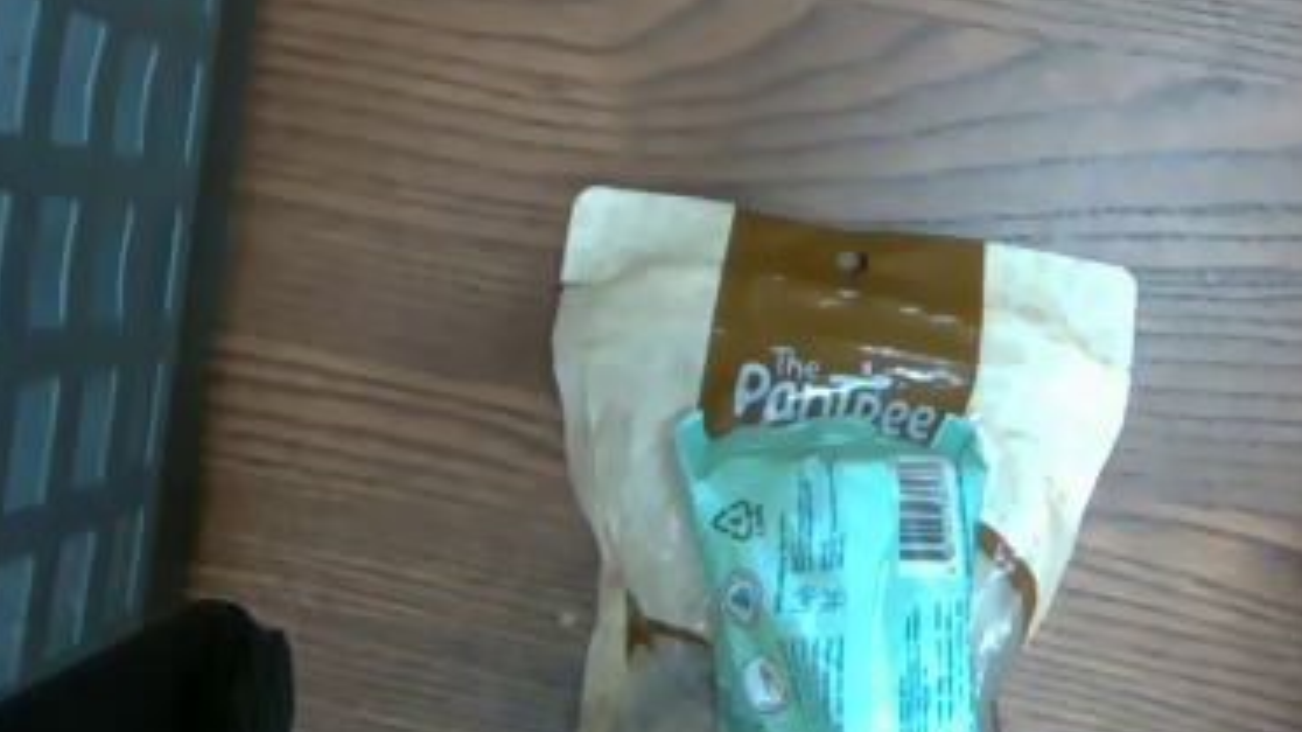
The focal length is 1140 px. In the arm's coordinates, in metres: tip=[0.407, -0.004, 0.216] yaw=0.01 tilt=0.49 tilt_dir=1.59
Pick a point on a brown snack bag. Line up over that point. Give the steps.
Brown snack bag: at (750, 316)
Going straight down, the gripper lands at: (818, 436)
Offset right in the image ~ -0.018 m
Offset up in the image ~ 0.029 m
Image right, in the arm's axes = (cos(yaw), sin(yaw)) = (cos(0.01), sin(0.01)) = (1.000, 0.010)
Image up, in the arm's axes = (-sin(yaw), cos(yaw)) = (-0.010, 1.000)
Move = offset right * image right + offset up * image up = -0.018 * (1.000, 0.010) + 0.029 * (-0.010, 1.000) = (-0.018, 0.029) m
Goal = tip + move = (0.407, -0.004) + (-0.018, 0.029) = (0.389, 0.025) m
Length of the move = sqrt((-0.018)**2 + 0.029**2) = 0.034 m
Lined up before the move (within 0.02 m)? 0.034 >= 0.02, so no
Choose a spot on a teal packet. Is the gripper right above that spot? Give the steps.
Teal packet: at (834, 509)
Going straight down, the gripper lands at: (818, 436)
Offset right in the image ~ 0.004 m
Offset up in the image ~ -0.015 m
Image right, in the arm's axes = (cos(yaw), sin(yaw)) = (cos(0.01), sin(0.01)) = (1.000, 0.010)
Image up, in the arm's axes = (-sin(yaw), cos(yaw)) = (-0.010, 1.000)
Move = offset right * image right + offset up * image up = 0.004 * (1.000, 0.010) + (-0.015) * (-0.010, 1.000) = (0.004, -0.015) m
Goal = tip + move = (0.407, -0.004) + (0.004, -0.015) = (0.411, -0.019) m
Length of the move = sqrt(0.004**2 + (-0.015)**2) = 0.016 m
Lined up (within 0.02 m)? 0.016 < 0.02, so yes
